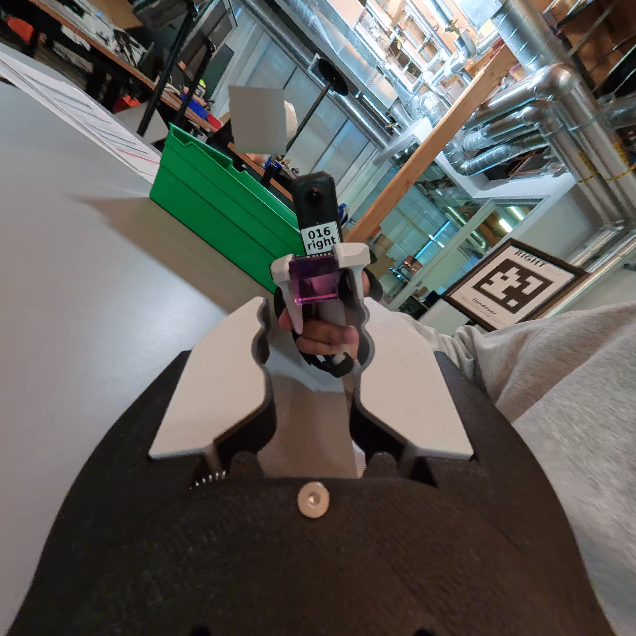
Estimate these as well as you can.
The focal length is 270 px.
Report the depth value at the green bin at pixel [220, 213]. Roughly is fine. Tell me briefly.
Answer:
I'd estimate 38 centimetres.
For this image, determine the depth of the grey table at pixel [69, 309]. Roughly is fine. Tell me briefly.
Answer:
Its depth is about 17 centimetres.
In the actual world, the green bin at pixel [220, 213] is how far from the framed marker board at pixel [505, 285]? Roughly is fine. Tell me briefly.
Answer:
It comes to 87 centimetres.
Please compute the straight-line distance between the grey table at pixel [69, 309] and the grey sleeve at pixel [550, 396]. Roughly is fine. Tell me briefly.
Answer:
Looks like 41 centimetres.
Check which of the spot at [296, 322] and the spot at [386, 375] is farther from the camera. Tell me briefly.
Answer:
It would be the spot at [296, 322].
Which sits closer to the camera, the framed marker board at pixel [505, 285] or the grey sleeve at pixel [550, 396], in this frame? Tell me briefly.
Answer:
the grey sleeve
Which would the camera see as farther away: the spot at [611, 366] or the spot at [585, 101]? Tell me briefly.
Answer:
That's the spot at [585, 101].
